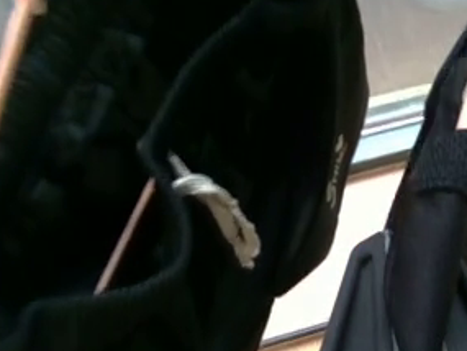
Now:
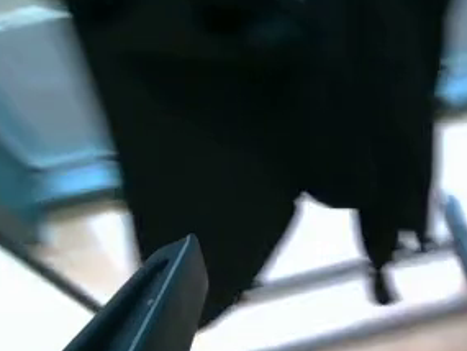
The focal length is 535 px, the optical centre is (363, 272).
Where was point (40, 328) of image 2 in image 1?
out of view
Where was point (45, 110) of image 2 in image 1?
out of view
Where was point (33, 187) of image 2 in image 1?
out of view
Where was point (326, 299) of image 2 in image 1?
out of view
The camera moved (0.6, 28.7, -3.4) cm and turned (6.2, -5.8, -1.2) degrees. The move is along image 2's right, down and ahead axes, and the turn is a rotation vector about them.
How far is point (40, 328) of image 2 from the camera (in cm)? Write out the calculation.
Match in image 1: out of view, so can't triangulate
Estimated depth ≈ 128.9 cm
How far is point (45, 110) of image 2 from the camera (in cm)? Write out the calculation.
Match in image 1: out of view, so can't triangulate
Estimated depth ≈ 116.7 cm
